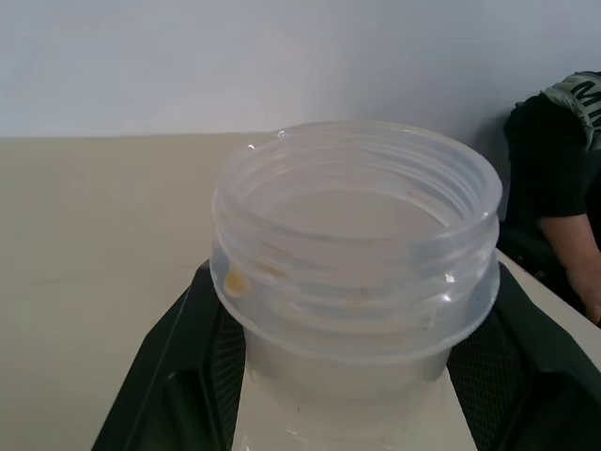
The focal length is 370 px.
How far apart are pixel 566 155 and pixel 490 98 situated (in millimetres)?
214

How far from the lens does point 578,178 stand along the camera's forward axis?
79.5cm

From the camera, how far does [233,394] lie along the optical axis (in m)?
0.071

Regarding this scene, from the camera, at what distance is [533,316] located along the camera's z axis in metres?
0.065

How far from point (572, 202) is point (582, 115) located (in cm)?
18.7

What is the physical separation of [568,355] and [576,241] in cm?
94.2

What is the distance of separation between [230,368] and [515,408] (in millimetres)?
49

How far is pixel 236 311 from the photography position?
0.066 meters

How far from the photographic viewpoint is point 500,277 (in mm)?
70

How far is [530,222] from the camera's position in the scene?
0.851 meters

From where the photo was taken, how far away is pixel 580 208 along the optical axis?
81.2cm

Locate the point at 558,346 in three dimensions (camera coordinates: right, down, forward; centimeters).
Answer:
(4.4, 2.0, 6.1)

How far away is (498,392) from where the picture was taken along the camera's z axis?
2.53 inches

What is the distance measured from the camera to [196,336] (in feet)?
0.201

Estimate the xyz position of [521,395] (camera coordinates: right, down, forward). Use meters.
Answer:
(0.037, 0.028, 0.060)

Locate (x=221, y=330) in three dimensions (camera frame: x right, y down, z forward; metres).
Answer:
(-0.013, 0.018, 0.064)
